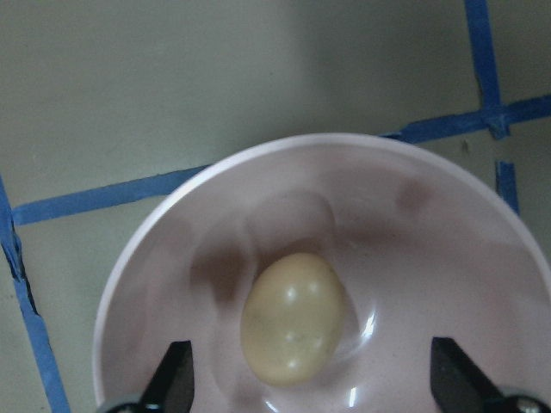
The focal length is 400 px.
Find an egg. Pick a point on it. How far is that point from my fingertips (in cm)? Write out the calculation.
Where the fingertips would meet: at (308, 350), depth ≈ 16.0 cm
Egg: at (294, 310), depth ≈ 16.4 cm
Forward = object depth − fingertip depth = 16.4 − 16.0 = 0.4 cm
Right of the fingertips ≈ -0.6 cm
Down from the fingertips ≈ -1.5 cm
Distance = √(forward² + right² + down²) = √(0.4² + (-0.6)² + (-1.5)²) = 1.7 cm
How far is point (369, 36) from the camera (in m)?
0.178
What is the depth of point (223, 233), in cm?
17.3
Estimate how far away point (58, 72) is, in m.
0.180
